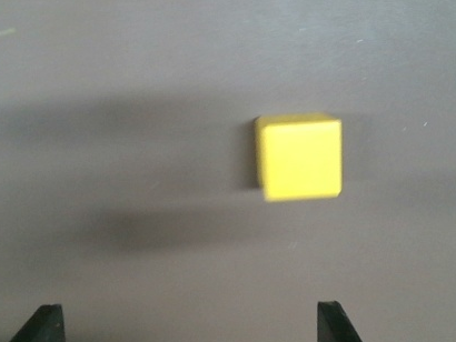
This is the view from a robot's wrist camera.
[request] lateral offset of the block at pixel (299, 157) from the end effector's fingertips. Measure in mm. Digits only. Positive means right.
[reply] 63
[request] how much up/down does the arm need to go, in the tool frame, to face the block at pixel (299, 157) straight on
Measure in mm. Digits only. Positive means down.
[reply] -45
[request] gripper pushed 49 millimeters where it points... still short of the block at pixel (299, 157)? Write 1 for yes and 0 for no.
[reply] 1
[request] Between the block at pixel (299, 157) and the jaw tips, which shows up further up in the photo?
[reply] the block at pixel (299, 157)
